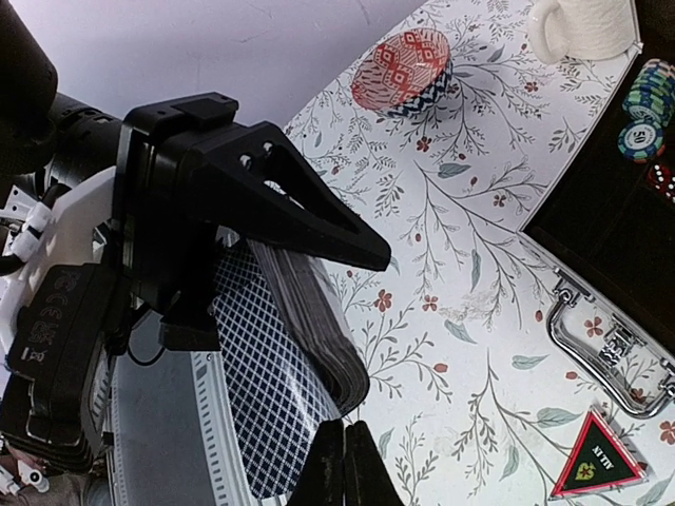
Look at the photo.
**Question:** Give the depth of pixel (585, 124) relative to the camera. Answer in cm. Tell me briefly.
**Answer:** Roughly 24 cm.

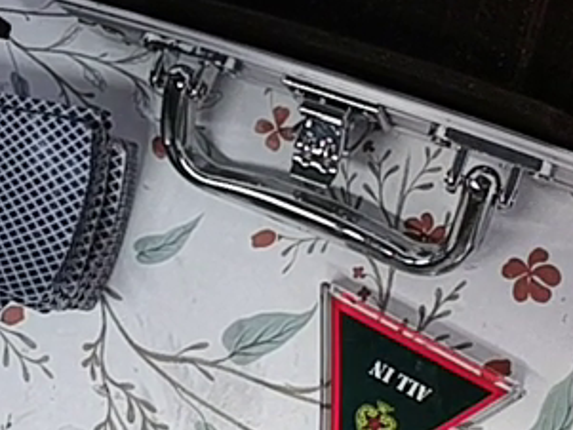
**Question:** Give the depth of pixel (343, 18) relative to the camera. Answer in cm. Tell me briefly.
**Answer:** Roughly 20 cm.

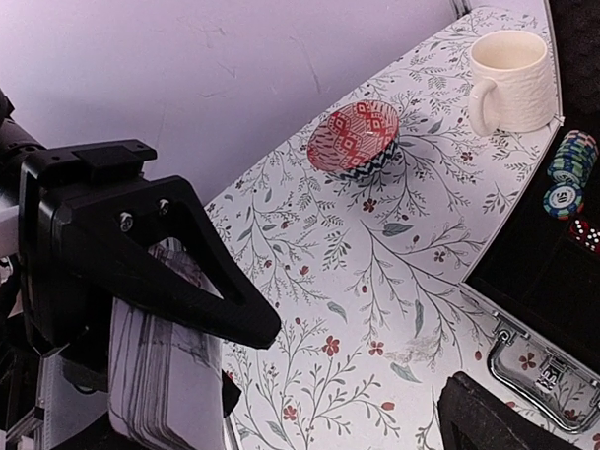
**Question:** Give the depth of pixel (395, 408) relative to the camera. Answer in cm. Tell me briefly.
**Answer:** Roughly 24 cm.

